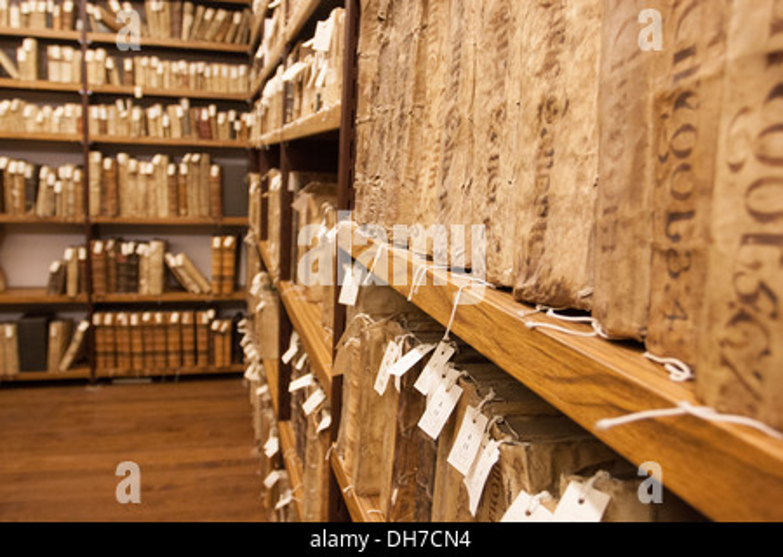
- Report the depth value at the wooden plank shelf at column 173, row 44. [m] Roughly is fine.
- The camera is 4.89 m from the wooden plank shelf at column 173, row 44.
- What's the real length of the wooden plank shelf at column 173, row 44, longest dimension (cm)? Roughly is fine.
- It comes to about 84 cm.
